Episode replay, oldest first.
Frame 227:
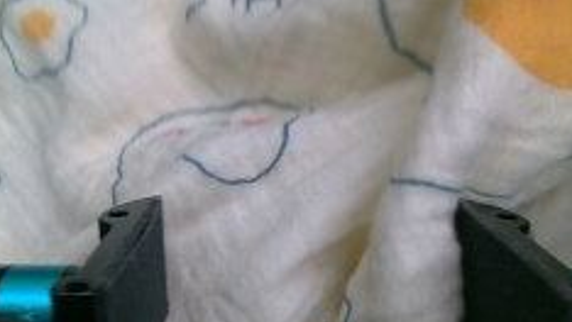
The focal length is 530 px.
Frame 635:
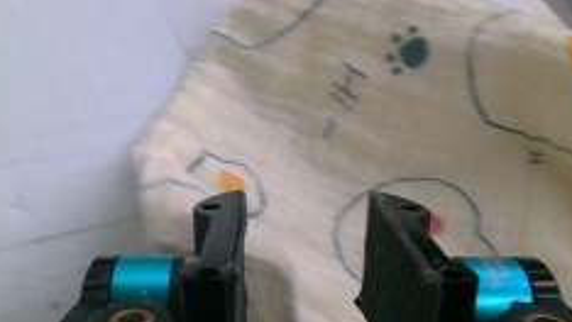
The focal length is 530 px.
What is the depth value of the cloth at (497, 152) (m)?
0.179 meters.
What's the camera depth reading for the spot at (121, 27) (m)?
0.199 meters.
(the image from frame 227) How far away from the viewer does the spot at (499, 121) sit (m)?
0.094 meters.
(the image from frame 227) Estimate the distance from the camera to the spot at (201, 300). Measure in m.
0.098 meters.
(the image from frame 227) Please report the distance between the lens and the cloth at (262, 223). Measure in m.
0.100 meters.
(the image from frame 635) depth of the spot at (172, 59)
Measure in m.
0.201 meters.
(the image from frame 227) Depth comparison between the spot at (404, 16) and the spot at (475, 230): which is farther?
The spot at (404, 16).
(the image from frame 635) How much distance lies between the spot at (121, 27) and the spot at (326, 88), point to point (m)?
0.079 meters.
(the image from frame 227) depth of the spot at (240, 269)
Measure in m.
0.097 meters.
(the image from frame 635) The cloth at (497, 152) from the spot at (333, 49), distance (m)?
0.066 meters.
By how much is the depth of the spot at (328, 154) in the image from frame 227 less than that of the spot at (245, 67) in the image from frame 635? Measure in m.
0.089 meters.
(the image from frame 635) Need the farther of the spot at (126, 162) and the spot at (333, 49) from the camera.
The spot at (333, 49).
